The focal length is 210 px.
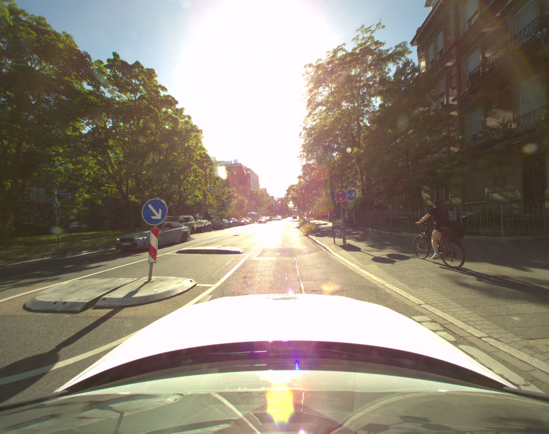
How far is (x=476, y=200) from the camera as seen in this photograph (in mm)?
12605

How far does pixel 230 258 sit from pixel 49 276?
16.5ft

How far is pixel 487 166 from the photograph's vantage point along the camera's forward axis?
11837mm

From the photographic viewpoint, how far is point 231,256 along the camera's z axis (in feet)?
27.0

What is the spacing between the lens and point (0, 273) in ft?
21.6

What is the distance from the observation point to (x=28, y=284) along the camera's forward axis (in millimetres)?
4921

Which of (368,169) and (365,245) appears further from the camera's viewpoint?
(368,169)

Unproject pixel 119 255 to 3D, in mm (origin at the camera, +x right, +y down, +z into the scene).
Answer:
(-7156, 1764, 9229)

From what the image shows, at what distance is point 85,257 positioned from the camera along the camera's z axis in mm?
9164

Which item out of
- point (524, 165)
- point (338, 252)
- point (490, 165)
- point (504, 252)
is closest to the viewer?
point (504, 252)

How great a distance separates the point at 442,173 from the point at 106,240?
77.9 ft

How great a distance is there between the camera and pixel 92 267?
22.2 ft

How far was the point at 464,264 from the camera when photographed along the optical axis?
16.3 ft

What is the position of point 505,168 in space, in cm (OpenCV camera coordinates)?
(1198, -247, 1083)

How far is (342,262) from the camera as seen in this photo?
22.4 feet

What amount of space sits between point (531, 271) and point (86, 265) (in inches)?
493

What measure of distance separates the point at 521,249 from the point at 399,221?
37.4ft

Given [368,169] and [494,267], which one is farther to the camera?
[368,169]

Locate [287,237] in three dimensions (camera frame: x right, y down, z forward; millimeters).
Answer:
(716, 1558, 15207)

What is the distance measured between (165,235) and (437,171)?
17.3m

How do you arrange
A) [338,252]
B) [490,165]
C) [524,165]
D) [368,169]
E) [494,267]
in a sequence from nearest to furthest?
[494,267]
[338,252]
[524,165]
[490,165]
[368,169]

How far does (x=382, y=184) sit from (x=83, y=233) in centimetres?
2910

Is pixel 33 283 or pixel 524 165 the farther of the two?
pixel 524 165
